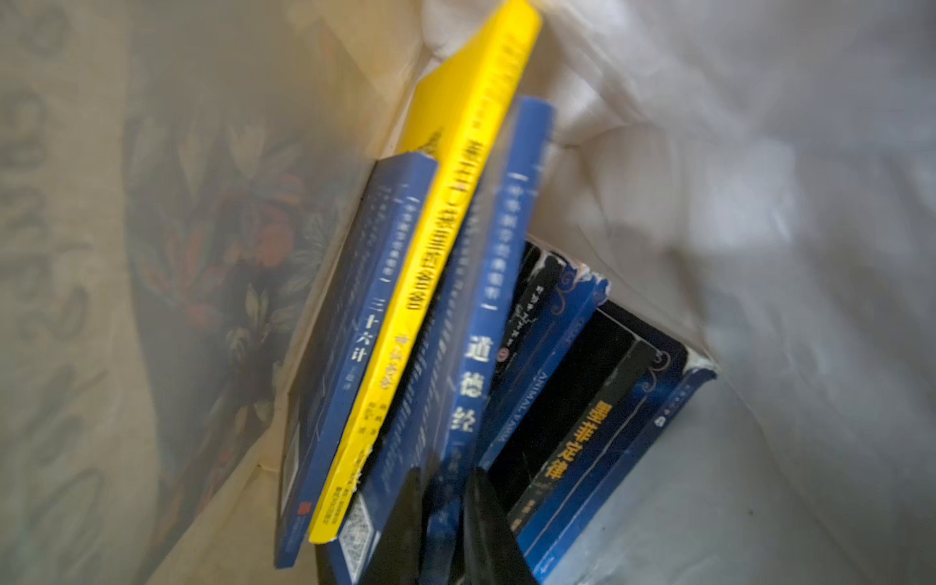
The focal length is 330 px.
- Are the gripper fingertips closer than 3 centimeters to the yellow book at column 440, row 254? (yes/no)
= no
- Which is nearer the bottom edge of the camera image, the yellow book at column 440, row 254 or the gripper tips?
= the gripper tips
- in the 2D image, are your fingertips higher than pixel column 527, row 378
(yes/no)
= no
